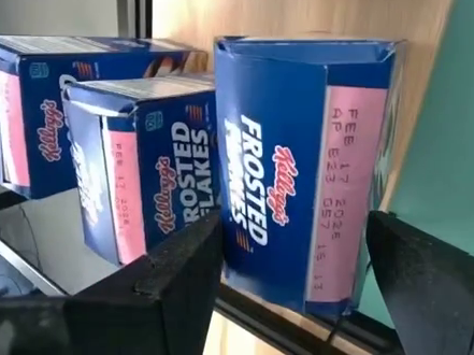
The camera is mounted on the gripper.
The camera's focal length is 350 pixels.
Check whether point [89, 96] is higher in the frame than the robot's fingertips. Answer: yes
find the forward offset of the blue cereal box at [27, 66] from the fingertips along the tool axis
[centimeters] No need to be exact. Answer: ~5 centimeters
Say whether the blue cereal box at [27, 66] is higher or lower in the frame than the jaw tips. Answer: higher
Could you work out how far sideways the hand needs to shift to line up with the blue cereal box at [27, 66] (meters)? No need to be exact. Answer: left 0.11 meters
